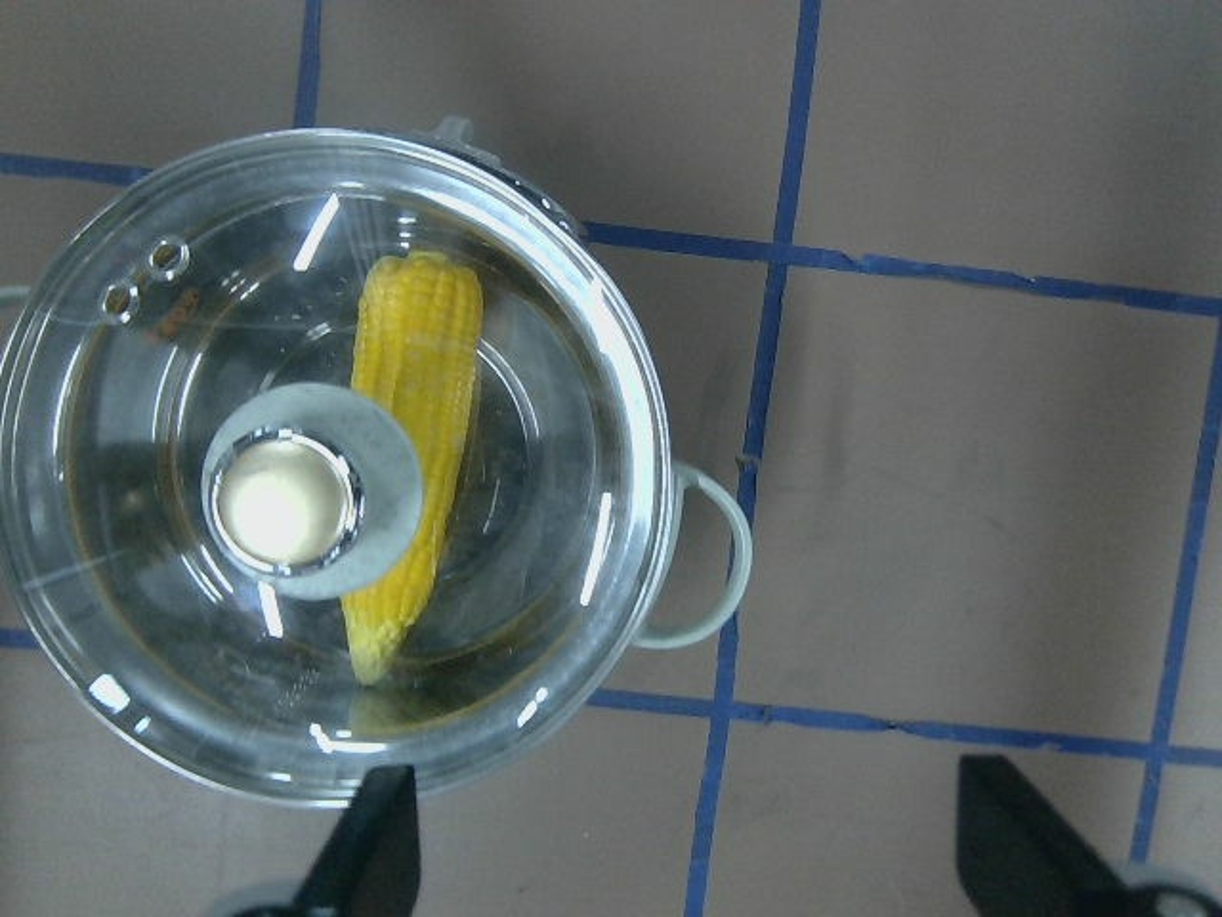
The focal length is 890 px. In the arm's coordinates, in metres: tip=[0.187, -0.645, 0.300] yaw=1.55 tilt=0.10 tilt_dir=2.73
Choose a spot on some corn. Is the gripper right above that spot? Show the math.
Corn: at (422, 304)
Going straight down, the gripper lands at: (635, 611)
Gap right in the image ≈ -0.081 m
Gap up in the image ≈ 0.120 m
Image right, in the arm's axes = (cos(yaw), sin(yaw)) = (cos(1.55), sin(1.55)) = (0.021, 1.000)
Image up, in the arm's axes = (-sin(yaw), cos(yaw)) = (-1.000, 0.021)
Move = gap right · image right + gap up · image up = -0.081 · (0.021, 1.000) + 0.120 · (-1.000, 0.021) = (-0.122, -0.078) m
New position = tip + move = (0.187, -0.645) + (-0.122, -0.078) = (0.065, -0.723) m
Length of the move = √((-0.122)² + (-0.078)²) = 0.145 m
Lined up (within 0.02 m)? 0.145 ≥ 0.02, so no
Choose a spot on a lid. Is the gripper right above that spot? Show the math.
Lid: at (180, 400)
Going straight down, the gripper lands at: (635, 611)
Gap right in the image ≈ -0.186 m
Gap up in the image ≈ 0.085 m
Image right, in the arm's axes = (cos(yaw), sin(yaw)) = (cos(1.55), sin(1.55)) = (0.021, 1.000)
Image up, in the arm's axes = (-sin(yaw), cos(yaw)) = (-1.000, 0.021)
Move = gap right · image right + gap up · image up = -0.186 · (0.021, 1.000) + 0.085 · (-1.000, 0.021) = (-0.089, -0.184) m
New position = tip + move = (0.187, -0.645) + (-0.089, -0.184) = (0.098, -0.829) m
Length of the move = √((-0.089)² + (-0.184)²) = 0.204 m
Lined up (within 0.02 m)? 0.204 ≥ 0.02, so no
